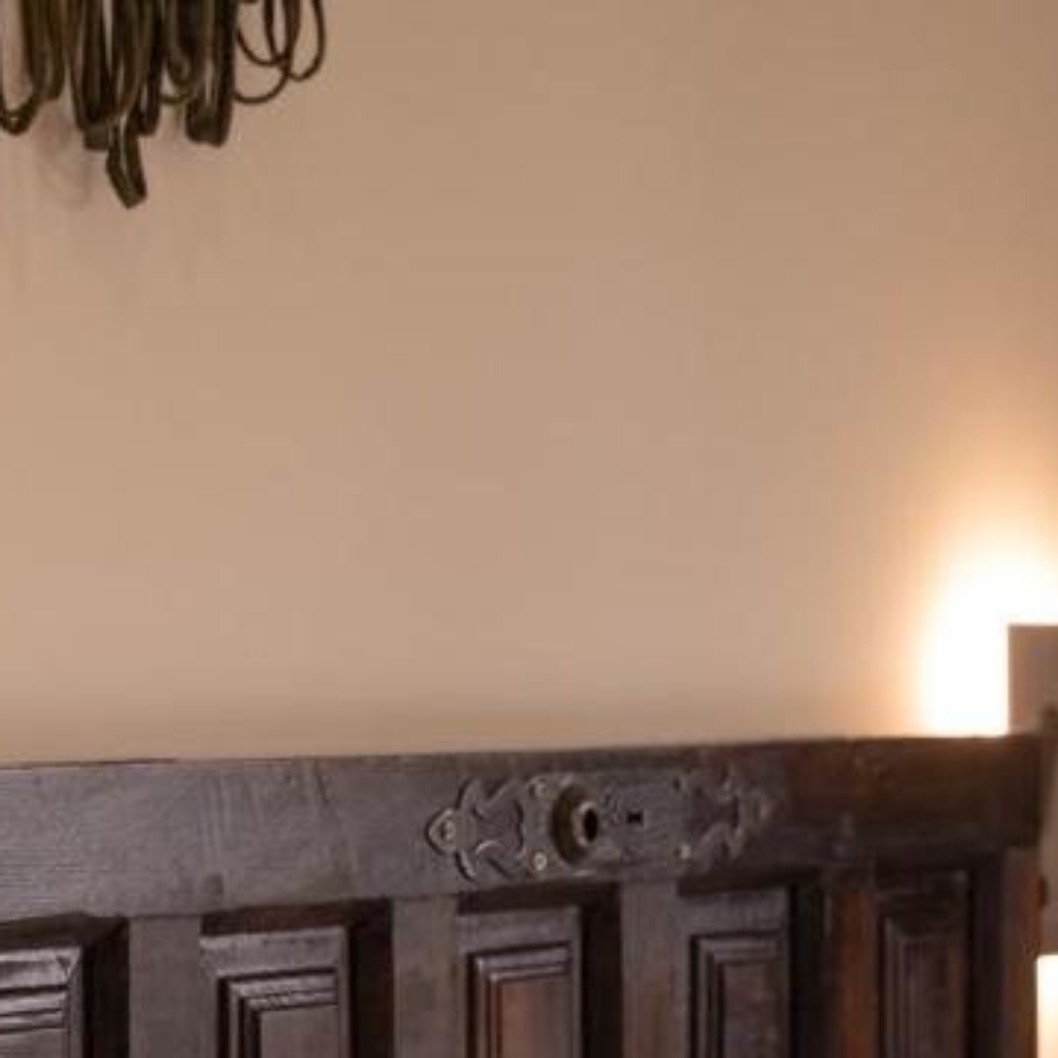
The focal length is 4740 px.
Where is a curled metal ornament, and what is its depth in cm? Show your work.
Location: (601, 824)
Edge pixels: (424, 839), (774, 809)
Size in the image = sqrt((774 - 424)^2 + (839 - 809)^2) = 351 px
Real size: about 15.1 cm
Depth = focal length * real size / size in the image = 4740 * 15.1 / 351 = 203.9 cm
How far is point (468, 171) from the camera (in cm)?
204.5
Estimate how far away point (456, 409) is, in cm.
204.7
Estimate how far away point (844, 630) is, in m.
2.25
